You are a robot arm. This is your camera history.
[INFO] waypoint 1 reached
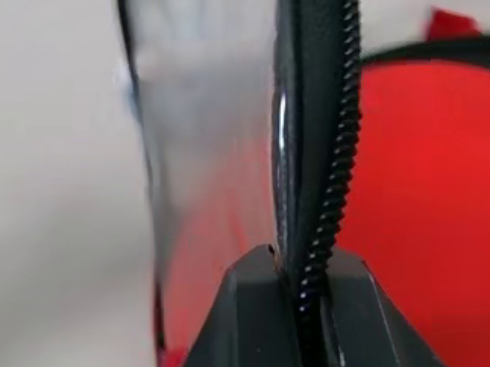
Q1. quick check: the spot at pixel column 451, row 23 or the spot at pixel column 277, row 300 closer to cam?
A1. spot at pixel column 277, row 300

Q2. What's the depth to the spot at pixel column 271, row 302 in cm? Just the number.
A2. 7

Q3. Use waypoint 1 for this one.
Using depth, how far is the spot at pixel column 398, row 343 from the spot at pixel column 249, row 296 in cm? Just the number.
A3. 2

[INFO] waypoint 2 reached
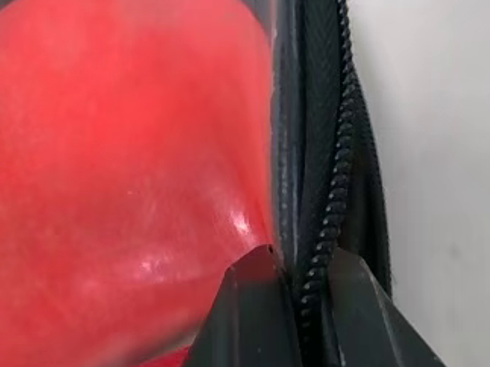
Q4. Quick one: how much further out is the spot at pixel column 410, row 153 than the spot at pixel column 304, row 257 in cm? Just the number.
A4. 7

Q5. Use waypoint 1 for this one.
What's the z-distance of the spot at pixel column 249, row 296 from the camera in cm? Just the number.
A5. 7

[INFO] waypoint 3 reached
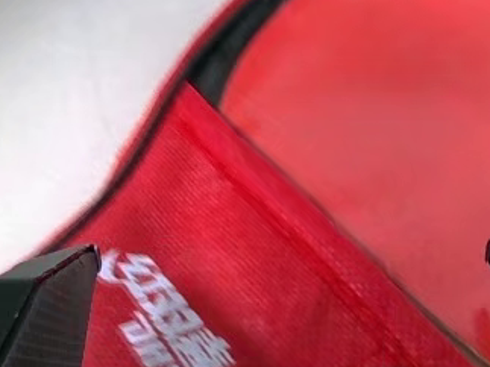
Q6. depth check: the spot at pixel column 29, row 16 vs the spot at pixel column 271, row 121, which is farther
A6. spot at pixel column 29, row 16

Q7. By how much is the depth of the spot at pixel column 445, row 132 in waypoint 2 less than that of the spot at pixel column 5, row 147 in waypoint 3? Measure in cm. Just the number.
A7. 3

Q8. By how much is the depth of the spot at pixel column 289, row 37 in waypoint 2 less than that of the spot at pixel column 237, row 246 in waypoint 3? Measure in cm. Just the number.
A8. 5

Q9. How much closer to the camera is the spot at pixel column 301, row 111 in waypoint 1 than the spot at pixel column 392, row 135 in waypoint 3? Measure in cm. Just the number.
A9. 8

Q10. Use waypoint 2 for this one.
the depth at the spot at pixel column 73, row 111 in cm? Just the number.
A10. 15

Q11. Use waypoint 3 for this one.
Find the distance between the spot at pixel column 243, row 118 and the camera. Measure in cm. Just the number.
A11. 16

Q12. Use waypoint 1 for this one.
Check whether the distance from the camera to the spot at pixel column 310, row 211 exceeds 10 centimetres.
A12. No.

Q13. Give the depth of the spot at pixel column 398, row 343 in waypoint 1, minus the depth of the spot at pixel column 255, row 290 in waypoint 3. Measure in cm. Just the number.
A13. -7

